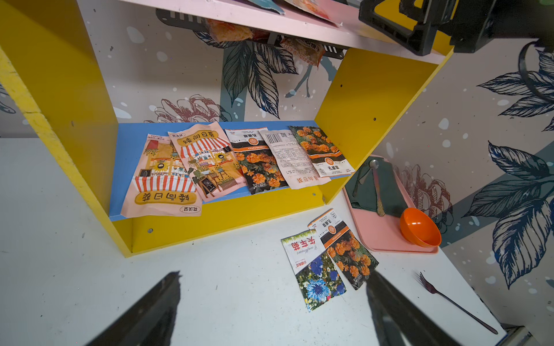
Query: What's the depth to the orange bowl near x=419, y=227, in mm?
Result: About 585 mm from the camera.
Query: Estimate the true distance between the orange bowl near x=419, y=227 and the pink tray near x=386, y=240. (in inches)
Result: 4.5 in
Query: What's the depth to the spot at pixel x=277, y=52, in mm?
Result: 582 mm or so.
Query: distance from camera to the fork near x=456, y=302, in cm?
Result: That's 50.4 cm.
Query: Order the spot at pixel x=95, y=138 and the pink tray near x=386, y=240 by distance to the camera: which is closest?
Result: The spot at pixel x=95, y=138 is closer.
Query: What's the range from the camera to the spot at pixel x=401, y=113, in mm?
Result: It's about 374 mm away.
